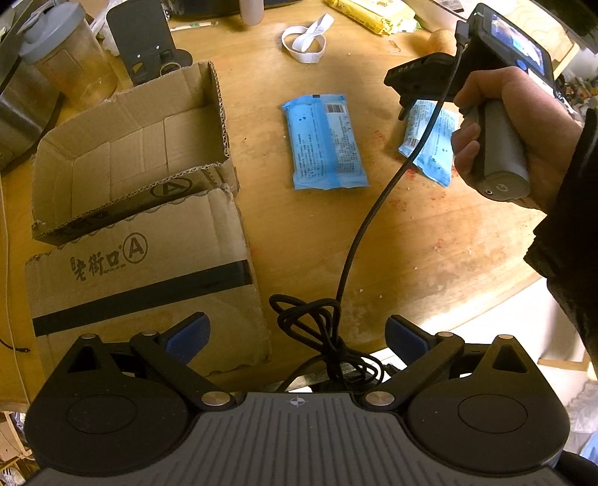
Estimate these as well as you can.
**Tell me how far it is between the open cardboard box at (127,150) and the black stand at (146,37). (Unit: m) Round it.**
0.14m

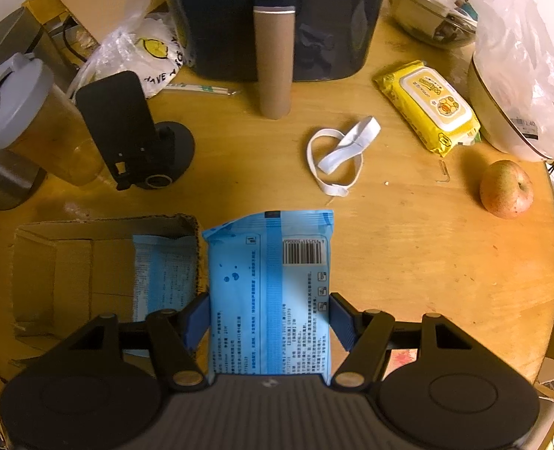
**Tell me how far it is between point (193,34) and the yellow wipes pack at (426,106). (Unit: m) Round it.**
0.29m

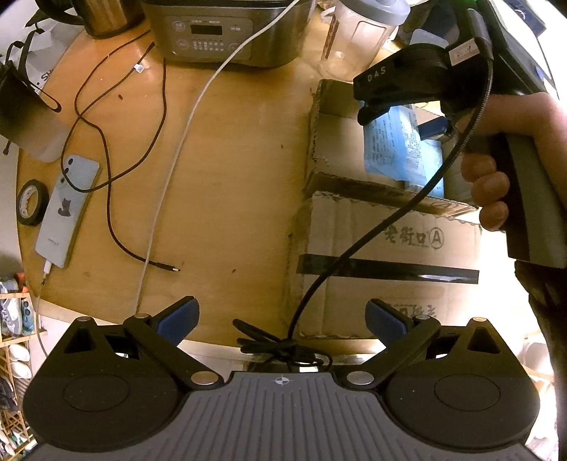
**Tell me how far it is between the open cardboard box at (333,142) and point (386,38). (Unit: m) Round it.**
0.17m

